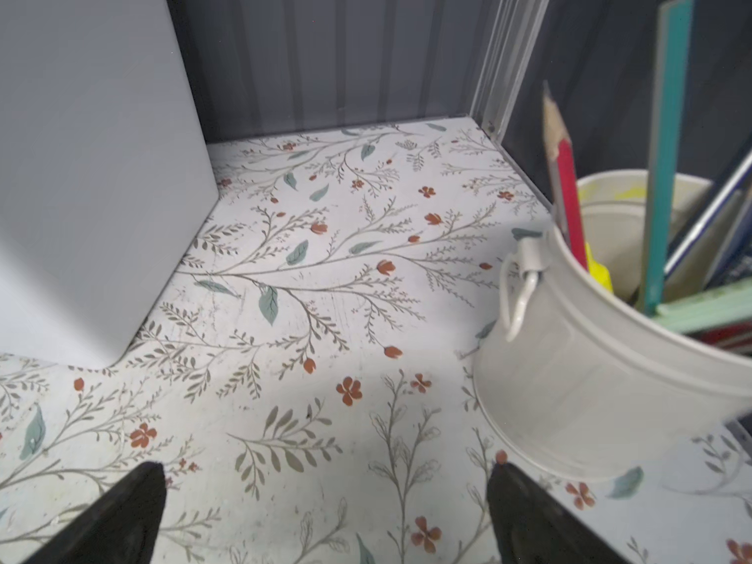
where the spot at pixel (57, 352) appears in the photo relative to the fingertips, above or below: Above.
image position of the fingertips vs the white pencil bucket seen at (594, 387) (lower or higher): Lower.
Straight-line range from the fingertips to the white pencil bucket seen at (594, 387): 4.3 in.
